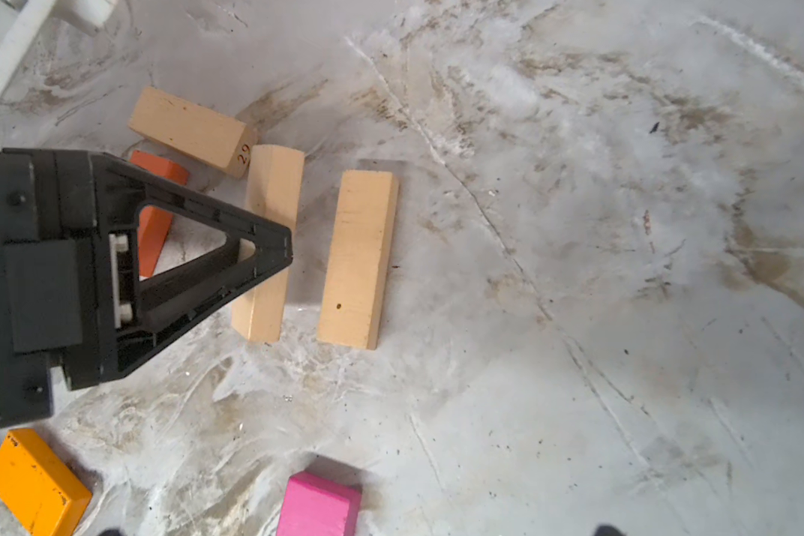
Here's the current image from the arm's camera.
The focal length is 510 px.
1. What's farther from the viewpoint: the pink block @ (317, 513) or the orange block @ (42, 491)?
the orange block
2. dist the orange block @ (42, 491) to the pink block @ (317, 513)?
6.1 inches
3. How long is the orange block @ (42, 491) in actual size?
2.4 inches
